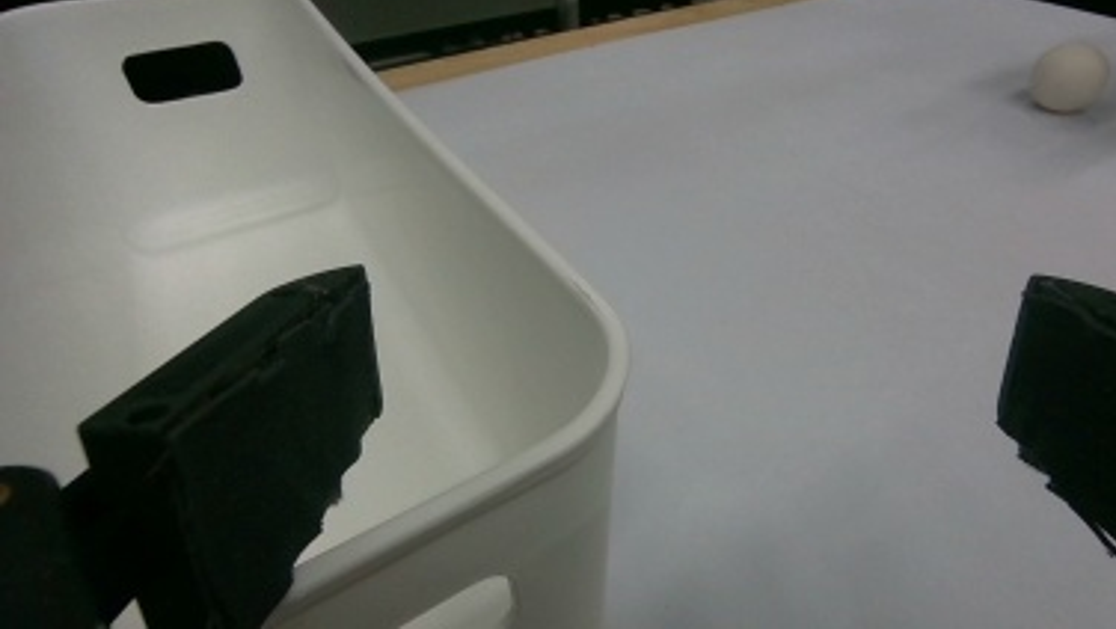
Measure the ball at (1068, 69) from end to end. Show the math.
Real span ≈ 4.1 cm
Opposite edges: (1068, 43), (1068, 114)
Span in pixels = 114 − 43 = 71 px
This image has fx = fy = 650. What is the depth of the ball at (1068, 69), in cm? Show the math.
Depth = focal length × real span / span in pixels = 650 × 4.1 / 71 = 37.5 cm
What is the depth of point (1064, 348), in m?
0.075
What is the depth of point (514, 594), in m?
0.092
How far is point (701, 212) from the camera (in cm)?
30.4
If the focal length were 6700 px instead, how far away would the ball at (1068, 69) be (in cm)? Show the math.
Depth = focal length × real span / span in pixels = 6700 × 4.1 / 71 = 386.9 cm
